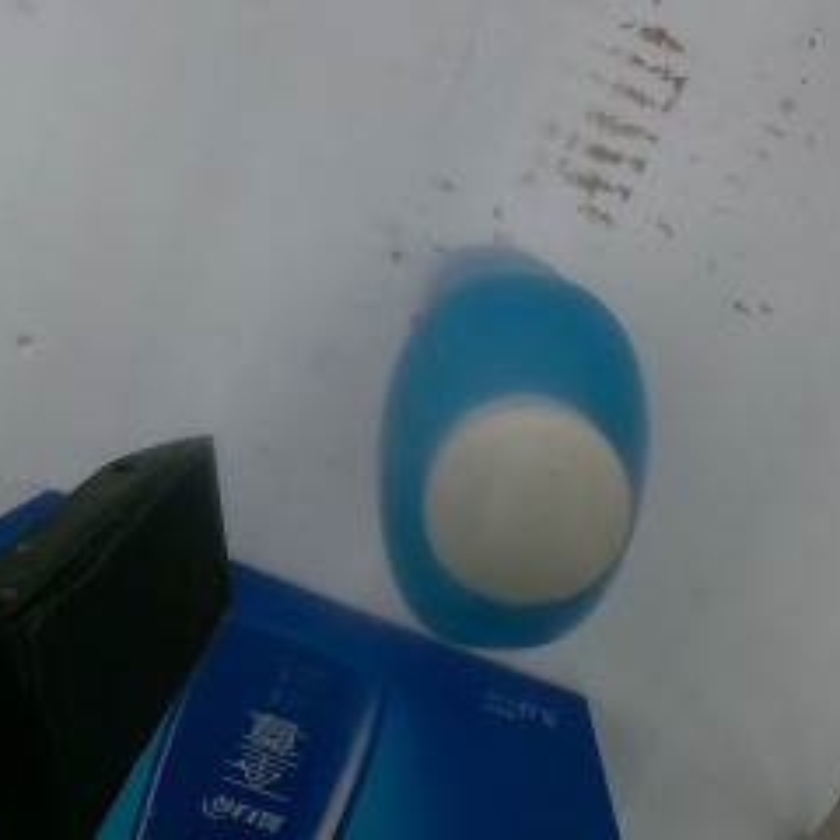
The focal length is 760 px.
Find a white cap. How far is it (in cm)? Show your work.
Position in the image: (526, 498)
Endpoints: (528, 397), (528, 603)
Size in pixels = 603 - 397 = 206 px
Physical size ≈ 3.3 cm
Distance = focal length × physical size / size in pixels = 760 × 3.3 / 206 = 12.2 cm
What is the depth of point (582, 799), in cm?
26.8
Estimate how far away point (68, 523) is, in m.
0.07
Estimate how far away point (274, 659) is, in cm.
26.7
